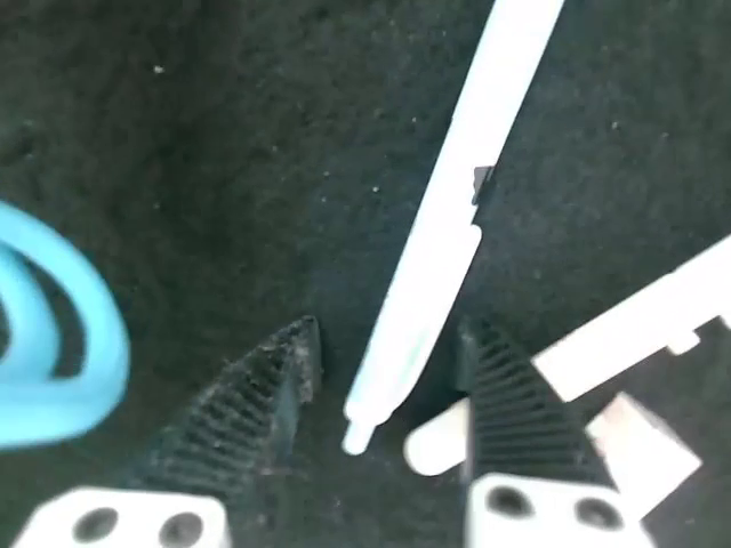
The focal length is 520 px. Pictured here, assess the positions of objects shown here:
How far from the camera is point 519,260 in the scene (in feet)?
0.380

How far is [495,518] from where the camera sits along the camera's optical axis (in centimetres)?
7.4

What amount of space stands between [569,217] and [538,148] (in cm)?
1.7

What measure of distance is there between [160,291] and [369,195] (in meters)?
0.053

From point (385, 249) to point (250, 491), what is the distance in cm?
5.6

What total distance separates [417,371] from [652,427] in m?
0.054

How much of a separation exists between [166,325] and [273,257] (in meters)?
0.032

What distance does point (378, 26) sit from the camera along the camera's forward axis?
0.103 meters

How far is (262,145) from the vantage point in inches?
4.32

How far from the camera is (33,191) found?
11.4 centimetres

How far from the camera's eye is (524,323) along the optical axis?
4.74 inches

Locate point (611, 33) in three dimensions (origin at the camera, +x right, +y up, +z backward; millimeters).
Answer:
(49, 46, -101)

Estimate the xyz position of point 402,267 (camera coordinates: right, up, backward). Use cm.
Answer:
(1.0, 0.0, -11.3)

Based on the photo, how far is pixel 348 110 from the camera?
0.352 ft

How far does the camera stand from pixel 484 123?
10.1 centimetres

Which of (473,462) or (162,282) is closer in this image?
(473,462)

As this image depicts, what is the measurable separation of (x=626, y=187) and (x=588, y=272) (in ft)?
0.064

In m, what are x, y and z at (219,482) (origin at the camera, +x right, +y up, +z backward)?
(-0.022, -0.035, -0.084)

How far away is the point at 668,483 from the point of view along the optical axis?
0.382 feet
